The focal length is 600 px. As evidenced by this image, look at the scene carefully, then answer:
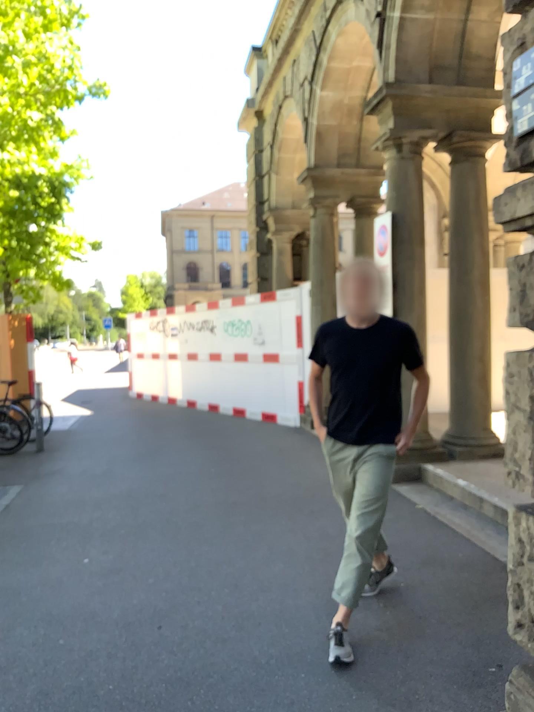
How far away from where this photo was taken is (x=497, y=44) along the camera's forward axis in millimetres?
1875

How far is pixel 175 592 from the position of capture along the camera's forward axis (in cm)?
345

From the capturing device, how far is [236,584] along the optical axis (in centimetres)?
354

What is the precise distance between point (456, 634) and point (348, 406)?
120 cm

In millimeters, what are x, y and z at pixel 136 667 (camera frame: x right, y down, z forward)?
(-591, 1405, 2693)

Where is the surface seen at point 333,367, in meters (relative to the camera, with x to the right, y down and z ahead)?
(0.32, 0.07, 2.97)

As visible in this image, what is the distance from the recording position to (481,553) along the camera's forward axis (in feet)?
12.7

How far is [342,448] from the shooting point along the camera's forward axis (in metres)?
2.95

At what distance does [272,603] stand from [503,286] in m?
2.17

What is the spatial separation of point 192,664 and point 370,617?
918 mm

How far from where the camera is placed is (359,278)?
2.83 m

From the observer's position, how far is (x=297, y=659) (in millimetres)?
2695

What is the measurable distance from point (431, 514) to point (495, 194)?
10.6ft

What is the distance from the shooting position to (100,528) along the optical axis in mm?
4660

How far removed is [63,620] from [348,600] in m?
1.54

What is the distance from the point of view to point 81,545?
14.1 feet

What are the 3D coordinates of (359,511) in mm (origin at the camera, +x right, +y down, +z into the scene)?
(427, 743, 2830)
